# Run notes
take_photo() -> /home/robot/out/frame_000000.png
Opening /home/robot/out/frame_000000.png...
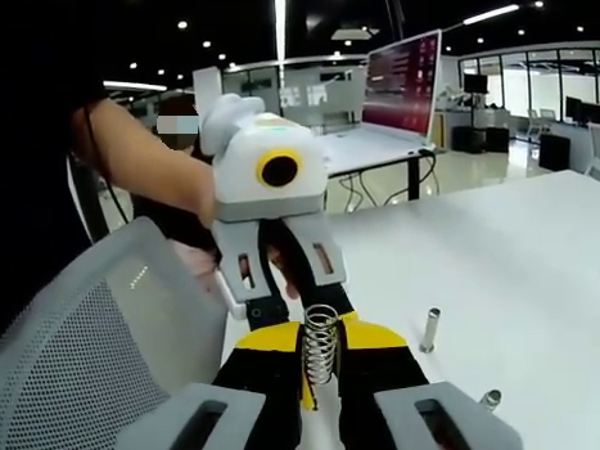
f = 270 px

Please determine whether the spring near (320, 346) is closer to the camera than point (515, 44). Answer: yep
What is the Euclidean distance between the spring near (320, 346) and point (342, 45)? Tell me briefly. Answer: Looks like 6.25 meters.
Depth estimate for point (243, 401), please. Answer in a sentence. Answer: Its depth is about 0.06 meters.
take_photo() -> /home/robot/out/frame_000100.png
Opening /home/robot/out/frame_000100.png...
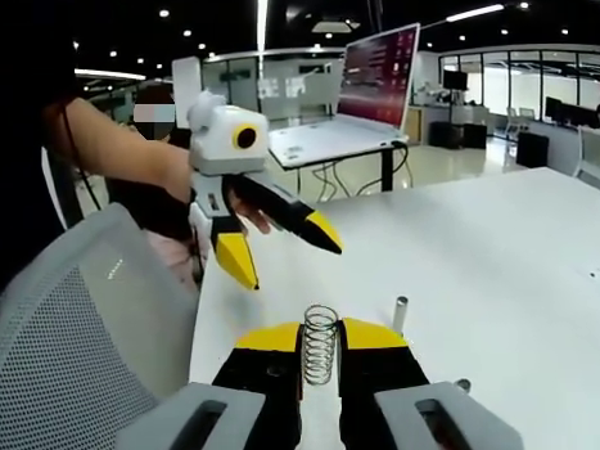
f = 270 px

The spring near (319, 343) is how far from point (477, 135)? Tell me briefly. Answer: Roughly 5.49 meters.
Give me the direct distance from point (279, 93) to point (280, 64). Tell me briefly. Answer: 0.64 meters
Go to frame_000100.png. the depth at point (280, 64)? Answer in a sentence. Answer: I'd say 5.08 meters.
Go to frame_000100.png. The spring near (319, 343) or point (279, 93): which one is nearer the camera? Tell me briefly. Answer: The spring near (319, 343).
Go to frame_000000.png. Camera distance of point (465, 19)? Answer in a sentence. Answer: I'd estimate 3.08 meters.
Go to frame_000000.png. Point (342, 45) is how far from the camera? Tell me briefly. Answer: Depth: 4.92 meters.
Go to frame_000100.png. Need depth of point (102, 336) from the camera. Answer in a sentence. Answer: The camera is 0.19 meters from point (102, 336).
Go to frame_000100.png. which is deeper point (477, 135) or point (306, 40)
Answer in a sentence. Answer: Point (306, 40) is further away.
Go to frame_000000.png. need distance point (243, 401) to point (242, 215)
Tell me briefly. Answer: 0.13 meters or so.
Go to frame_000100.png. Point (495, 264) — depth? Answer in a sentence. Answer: The camera is 0.35 meters from point (495, 264).
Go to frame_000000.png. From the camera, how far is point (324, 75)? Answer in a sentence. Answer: The camera is 5.13 meters from point (324, 75).
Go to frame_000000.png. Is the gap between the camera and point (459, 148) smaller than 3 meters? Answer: nope
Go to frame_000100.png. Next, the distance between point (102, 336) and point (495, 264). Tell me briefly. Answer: roughly 0.51 meters
